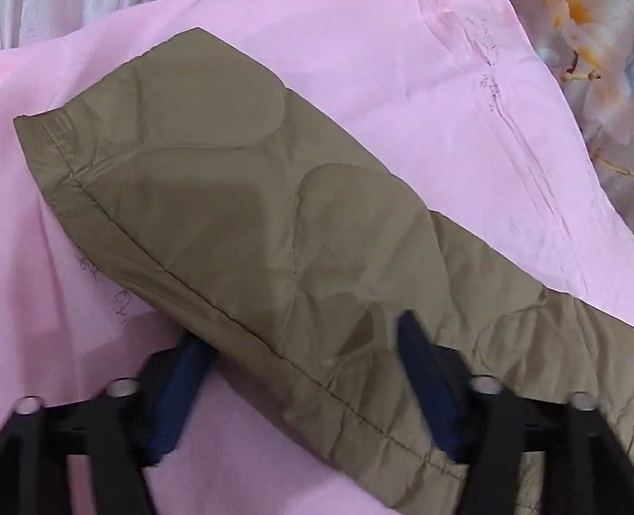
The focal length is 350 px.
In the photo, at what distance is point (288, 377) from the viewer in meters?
0.112

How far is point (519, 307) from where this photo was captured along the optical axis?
0.554ft

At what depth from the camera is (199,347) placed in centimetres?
10.0

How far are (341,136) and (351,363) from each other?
96 millimetres

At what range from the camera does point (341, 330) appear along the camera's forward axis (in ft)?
0.405

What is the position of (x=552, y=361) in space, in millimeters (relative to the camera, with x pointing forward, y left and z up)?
(161, -133, -62)

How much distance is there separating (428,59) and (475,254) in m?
0.129

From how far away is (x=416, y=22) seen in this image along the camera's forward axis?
0.198 meters

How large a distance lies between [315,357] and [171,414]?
0.057m

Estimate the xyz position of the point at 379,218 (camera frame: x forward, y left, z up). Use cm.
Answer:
(14.3, -2.6, 1.6)

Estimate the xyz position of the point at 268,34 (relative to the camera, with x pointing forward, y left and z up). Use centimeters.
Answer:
(15.3, 2.4, 11.4)

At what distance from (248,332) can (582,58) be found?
0.530 m

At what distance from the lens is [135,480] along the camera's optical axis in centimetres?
4.6

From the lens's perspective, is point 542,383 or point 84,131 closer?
point 84,131

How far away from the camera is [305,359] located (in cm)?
11.7

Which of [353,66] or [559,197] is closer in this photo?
[353,66]

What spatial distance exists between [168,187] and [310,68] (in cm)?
9.9

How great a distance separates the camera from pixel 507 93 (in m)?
0.231

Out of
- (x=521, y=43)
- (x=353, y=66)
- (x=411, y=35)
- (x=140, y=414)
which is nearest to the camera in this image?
(x=140, y=414)

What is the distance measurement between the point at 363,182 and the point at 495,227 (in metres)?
0.103

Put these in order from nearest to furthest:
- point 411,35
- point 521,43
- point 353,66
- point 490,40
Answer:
point 353,66
point 411,35
point 490,40
point 521,43

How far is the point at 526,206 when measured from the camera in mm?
215

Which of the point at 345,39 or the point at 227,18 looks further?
the point at 345,39
